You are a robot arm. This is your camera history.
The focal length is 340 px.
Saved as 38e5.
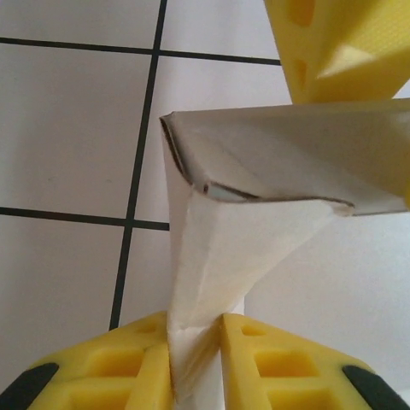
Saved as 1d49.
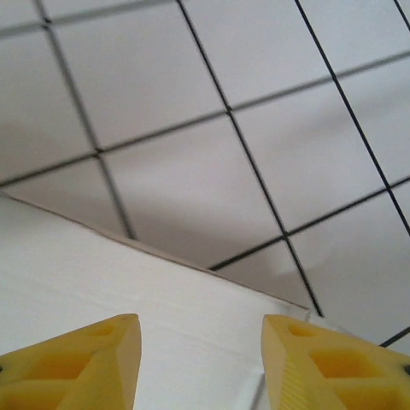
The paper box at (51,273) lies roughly 14 cm from the fingertips.
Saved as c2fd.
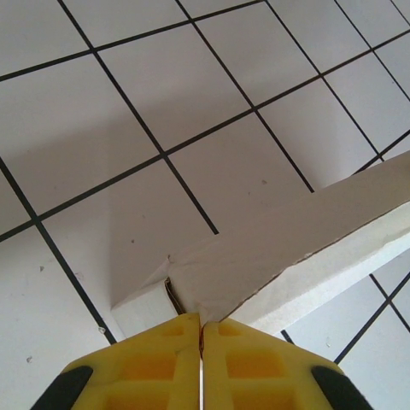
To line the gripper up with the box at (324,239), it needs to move 4 cm to the right.
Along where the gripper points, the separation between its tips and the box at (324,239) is 2 cm.
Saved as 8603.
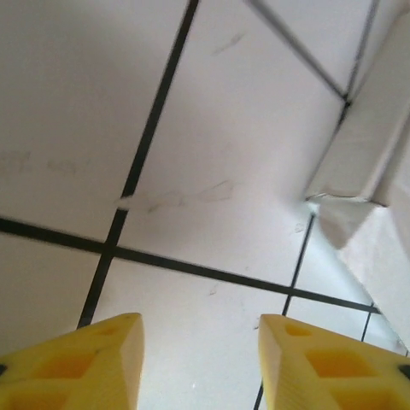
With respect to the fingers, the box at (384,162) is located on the right.
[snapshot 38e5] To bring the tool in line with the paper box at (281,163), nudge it right.
